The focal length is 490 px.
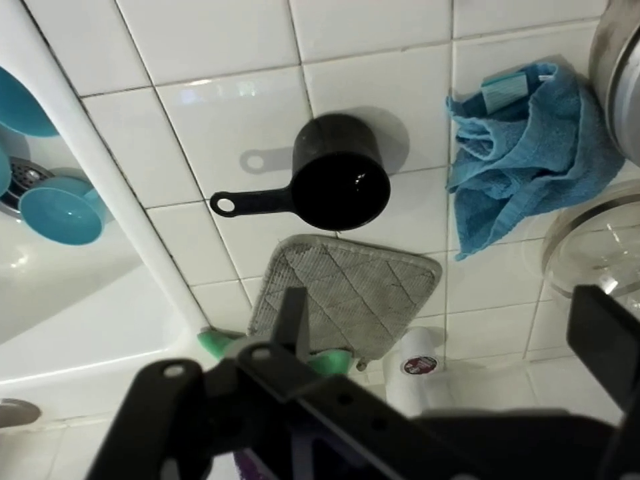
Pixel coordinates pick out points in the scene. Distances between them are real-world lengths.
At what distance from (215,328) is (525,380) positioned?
42.2 cm

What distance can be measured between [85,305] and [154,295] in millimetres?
110

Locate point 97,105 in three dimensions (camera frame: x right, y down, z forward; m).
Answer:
(-0.168, -0.102, 0.382)

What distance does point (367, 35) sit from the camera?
0.346 m

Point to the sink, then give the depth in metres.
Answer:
[95, 327], 0.688 metres

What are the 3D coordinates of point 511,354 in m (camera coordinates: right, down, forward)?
(0.261, 0.157, 0.653)

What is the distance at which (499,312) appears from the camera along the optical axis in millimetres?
582

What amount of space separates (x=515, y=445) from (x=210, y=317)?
515mm

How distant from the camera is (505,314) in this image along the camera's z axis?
23.12 inches

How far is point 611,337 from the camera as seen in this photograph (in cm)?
12.9

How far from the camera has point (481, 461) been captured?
0.082 metres

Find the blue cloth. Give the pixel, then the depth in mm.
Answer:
(534,159), 345 mm

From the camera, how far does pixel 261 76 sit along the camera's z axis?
36.6 centimetres

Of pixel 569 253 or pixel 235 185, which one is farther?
pixel 569 253

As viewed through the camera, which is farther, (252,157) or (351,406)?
(252,157)

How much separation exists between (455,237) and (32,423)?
66.5 cm

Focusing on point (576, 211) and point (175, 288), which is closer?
point (576, 211)

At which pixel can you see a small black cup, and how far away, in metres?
(341, 173), 0.385 metres

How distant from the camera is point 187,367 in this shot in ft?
0.364

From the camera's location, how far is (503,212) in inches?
16.11
